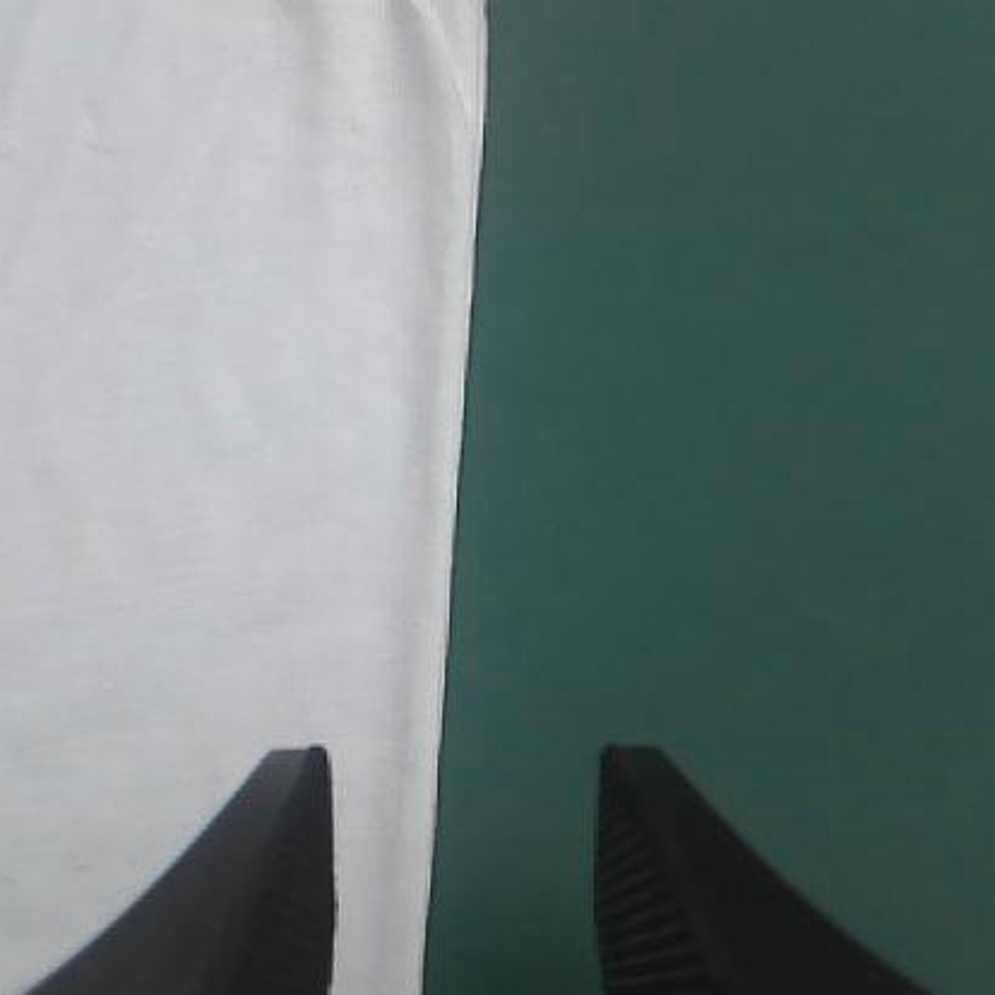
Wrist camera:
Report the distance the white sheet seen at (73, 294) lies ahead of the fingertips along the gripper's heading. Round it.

20 centimeters

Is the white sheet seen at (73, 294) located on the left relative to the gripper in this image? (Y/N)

Y

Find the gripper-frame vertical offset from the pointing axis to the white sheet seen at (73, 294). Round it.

Up by 2 centimeters

